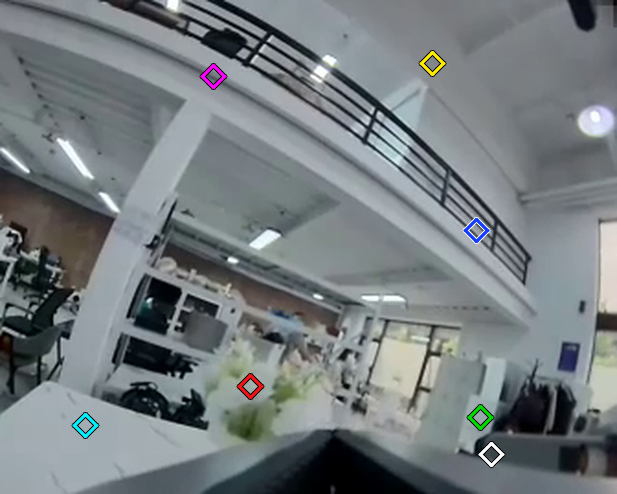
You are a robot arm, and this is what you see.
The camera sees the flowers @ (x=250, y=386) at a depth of 0.2 m.
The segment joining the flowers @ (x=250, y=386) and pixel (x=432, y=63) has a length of 4.9 m.
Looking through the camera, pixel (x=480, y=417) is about 3.3 m away.
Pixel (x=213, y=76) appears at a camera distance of 2.0 m.
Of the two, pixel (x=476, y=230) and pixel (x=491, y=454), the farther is pixel (x=476, y=230).
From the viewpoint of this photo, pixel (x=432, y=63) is 3.7 m away.
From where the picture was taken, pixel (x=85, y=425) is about 0.4 m away.
